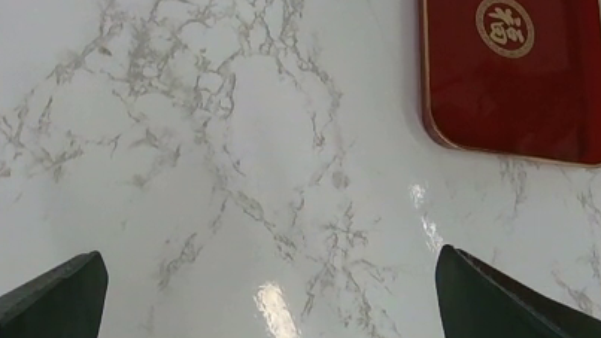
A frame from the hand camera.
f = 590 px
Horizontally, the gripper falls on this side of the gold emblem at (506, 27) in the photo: left
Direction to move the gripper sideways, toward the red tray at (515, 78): right.
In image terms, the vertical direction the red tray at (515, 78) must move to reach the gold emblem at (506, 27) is up.
